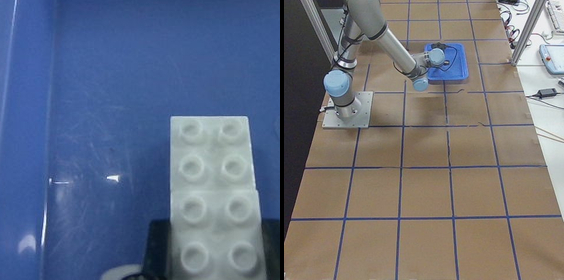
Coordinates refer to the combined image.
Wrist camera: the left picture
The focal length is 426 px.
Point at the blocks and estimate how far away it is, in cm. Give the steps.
Location: (214, 193)
Edges: (170, 204), (259, 204)
Apparent span = 259 - 170 = 89 px
Physical span ~ 3.2 cm
Distance from the camera = focal length * physical span / apparent span = 426 * 3.2 / 89 = 15.3 cm
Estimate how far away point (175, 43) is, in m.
0.221
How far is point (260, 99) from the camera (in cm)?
20.4
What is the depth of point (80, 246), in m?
0.164
